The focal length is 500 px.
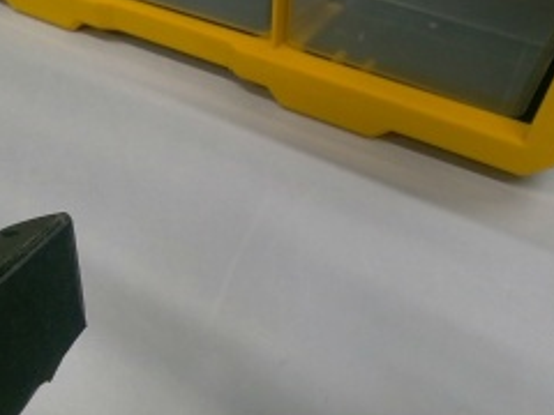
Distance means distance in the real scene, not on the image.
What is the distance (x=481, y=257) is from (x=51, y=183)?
173 millimetres

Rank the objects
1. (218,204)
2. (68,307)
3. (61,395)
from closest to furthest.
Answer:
1. (68,307)
2. (61,395)
3. (218,204)

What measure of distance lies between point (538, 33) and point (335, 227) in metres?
0.102

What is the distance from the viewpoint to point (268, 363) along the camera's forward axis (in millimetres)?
154

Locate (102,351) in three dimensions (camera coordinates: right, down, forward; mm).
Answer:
(-54, 45, 154)

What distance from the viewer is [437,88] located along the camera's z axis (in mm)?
215

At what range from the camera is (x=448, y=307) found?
0.562 feet

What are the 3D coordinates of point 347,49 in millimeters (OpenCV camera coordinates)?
(32, -71, 226)

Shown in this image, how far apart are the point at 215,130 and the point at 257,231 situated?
6.7 centimetres

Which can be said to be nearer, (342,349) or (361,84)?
(342,349)

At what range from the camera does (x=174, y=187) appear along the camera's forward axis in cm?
20.7

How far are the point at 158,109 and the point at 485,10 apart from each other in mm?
150

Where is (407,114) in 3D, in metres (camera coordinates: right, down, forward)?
(0.056, -0.040, 0.215)

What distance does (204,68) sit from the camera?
0.902 ft

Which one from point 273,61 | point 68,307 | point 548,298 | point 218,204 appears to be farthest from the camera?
point 273,61

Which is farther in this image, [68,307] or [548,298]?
[548,298]

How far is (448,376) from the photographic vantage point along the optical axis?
0.153 m

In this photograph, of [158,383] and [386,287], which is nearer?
[158,383]

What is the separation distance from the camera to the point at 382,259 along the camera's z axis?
0.185 m

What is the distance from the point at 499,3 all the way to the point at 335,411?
153 millimetres

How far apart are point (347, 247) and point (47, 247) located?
125mm

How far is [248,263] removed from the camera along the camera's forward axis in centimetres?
18.1

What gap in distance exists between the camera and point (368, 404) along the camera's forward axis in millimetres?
146
